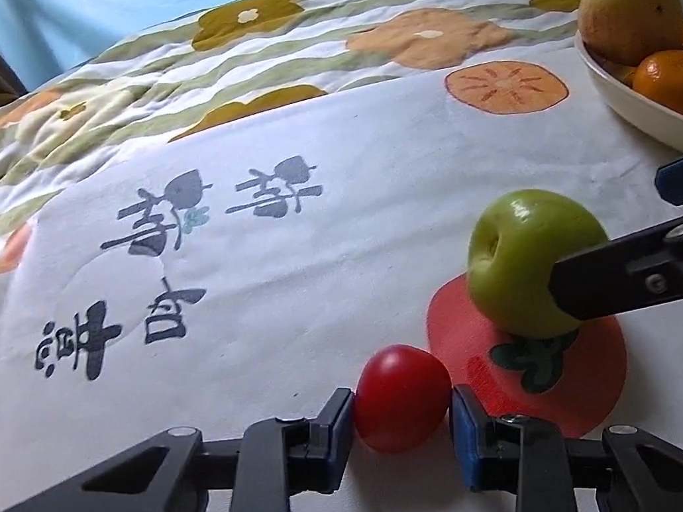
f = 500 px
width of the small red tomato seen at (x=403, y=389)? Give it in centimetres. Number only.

2.7

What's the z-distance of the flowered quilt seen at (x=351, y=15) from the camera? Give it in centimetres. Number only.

90.9

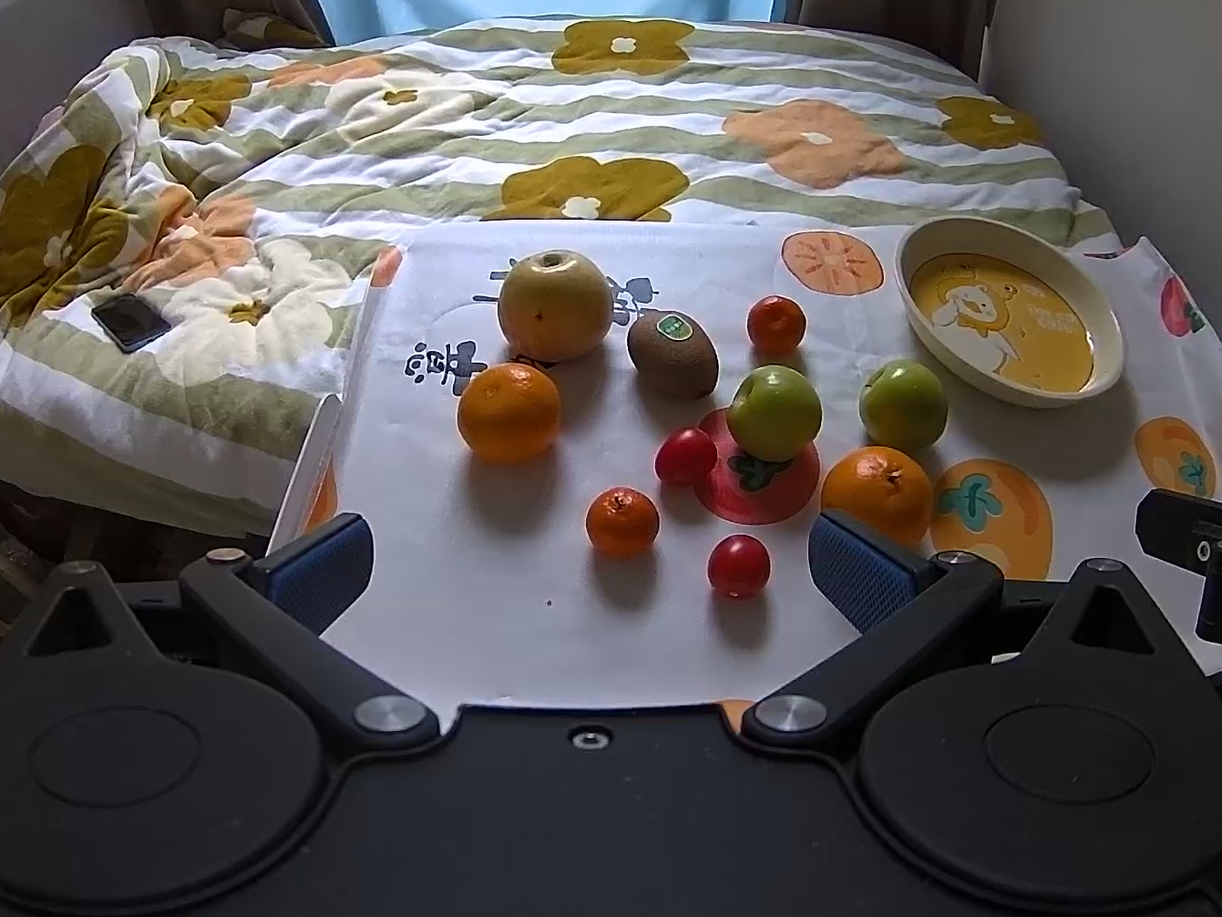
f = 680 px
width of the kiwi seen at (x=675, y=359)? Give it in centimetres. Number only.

5.3

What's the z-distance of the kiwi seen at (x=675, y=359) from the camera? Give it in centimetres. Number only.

40.2

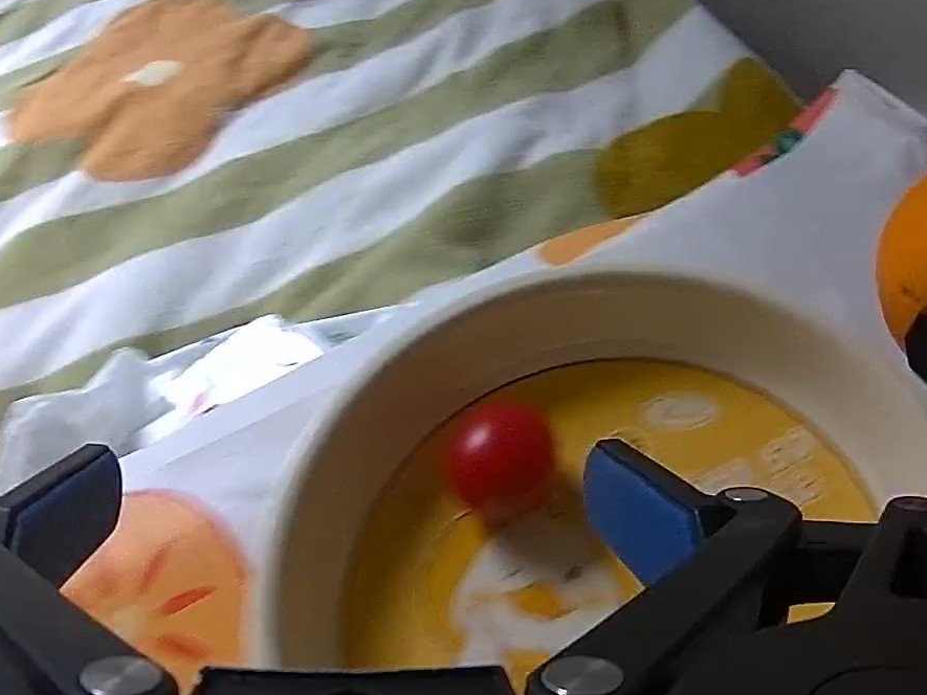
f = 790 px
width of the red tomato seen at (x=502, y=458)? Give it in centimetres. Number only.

3.0

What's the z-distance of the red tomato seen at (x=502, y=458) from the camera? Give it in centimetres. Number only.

20.1

